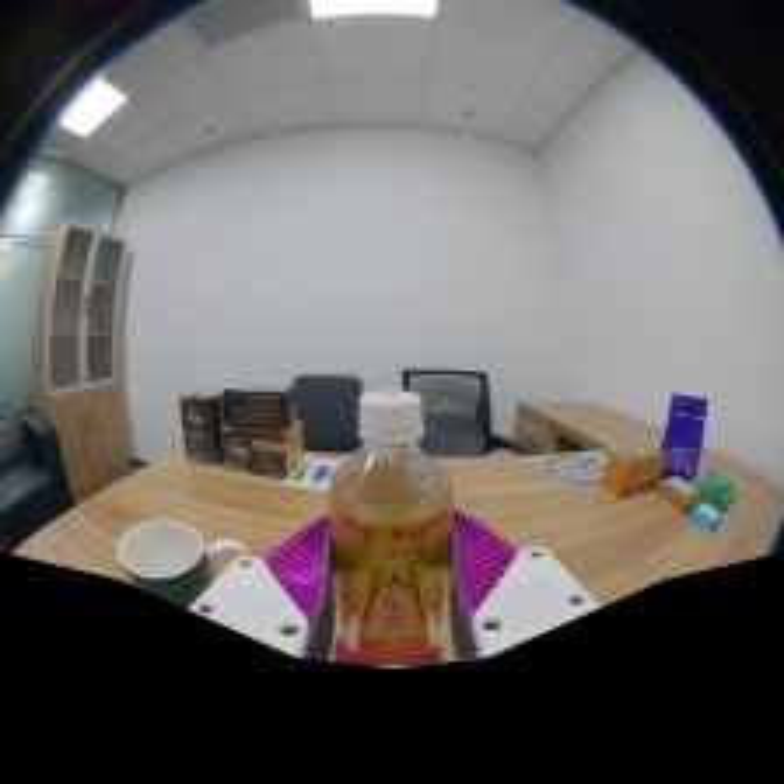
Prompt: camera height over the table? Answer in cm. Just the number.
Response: 24.4

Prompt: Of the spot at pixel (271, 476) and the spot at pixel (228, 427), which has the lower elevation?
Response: spot at pixel (271, 476)

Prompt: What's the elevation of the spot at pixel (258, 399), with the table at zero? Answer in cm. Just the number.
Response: 15.1

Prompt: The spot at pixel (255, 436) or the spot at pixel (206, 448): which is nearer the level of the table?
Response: spot at pixel (206, 448)

